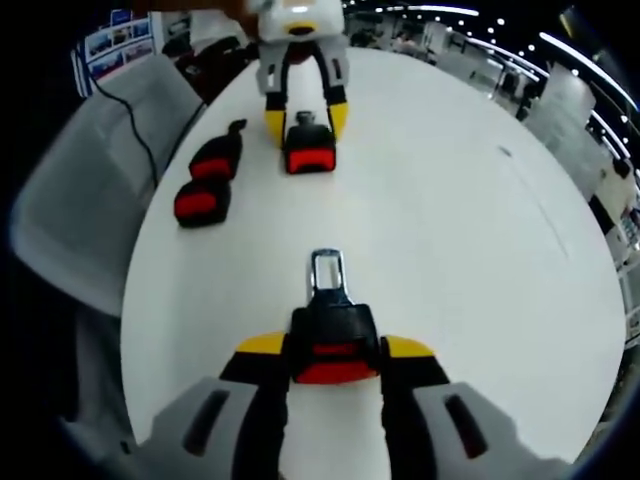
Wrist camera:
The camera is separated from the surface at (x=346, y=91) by 36.1 centimetres.
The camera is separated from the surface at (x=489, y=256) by 16.6 centimetres.
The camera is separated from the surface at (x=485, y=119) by 41.2 centimetres.
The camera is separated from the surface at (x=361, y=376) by 10.1 centimetres.
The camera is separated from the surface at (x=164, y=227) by 16.9 centimetres.
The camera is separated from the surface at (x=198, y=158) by 17.5 centimetres.
